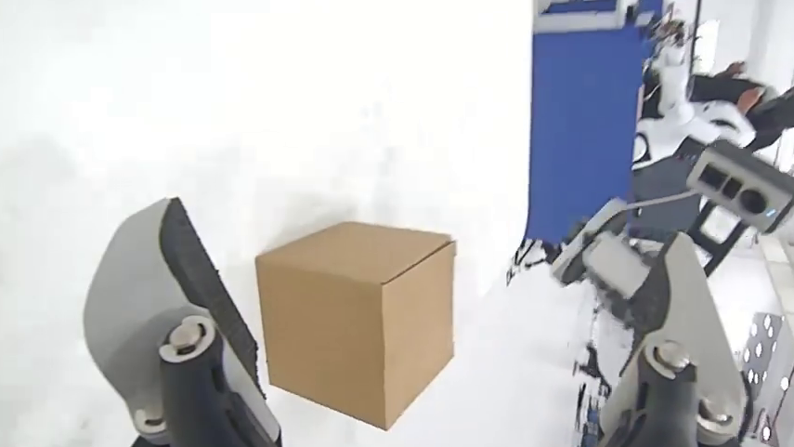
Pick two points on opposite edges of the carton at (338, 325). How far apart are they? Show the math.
Real size ≈ 11.1 cm
Edge pixels: (262, 323), (453, 328)
Size in the image = √((453 − 262)² + (328 − 323)²) = 191 px
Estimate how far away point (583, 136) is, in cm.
116.9
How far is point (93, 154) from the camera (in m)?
0.16
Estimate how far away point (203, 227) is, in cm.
20.6
